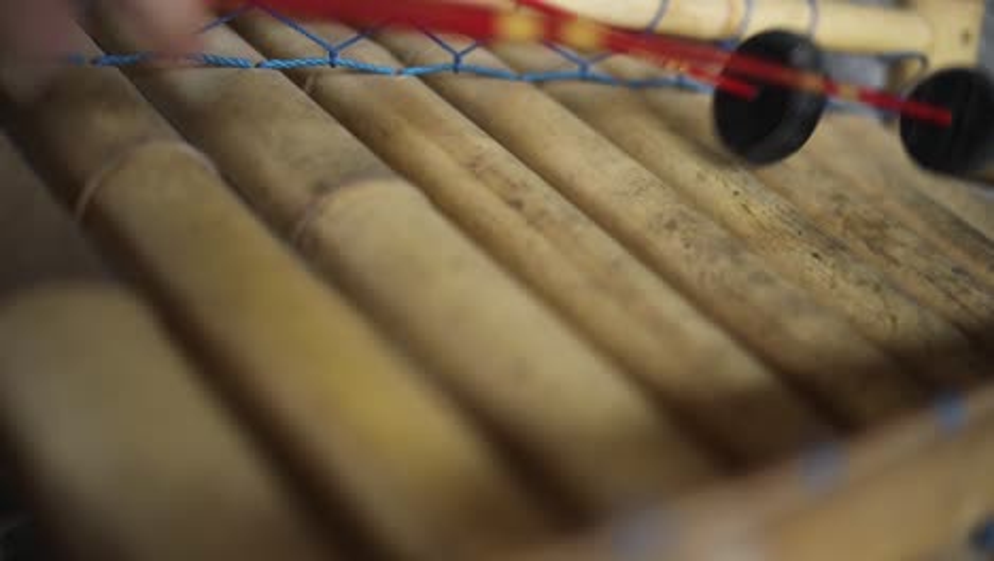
Q1. depth from camera for the bamboo tube at pixel column 432, row 287
I need it in centimeters. Return JSON.
A1. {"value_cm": 41.0}

Q2. For the point at column 583, row 436 and the black rubber tip at pixel column 772, row 103, which is farther from the camera? Return JSON.
A2. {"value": "black rubber tip at pixel column 772, row 103"}

Q3. The point at column 642, row 460 or the point at column 474, row 88, which one's closer? Return JSON.
A3. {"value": "point at column 642, row 460"}

Q4. How much is the distance from the bamboo tube at pixel column 432, row 287 to the point at column 642, row 460 (centimeters)? Return JSON.
A4. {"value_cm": 8.4}

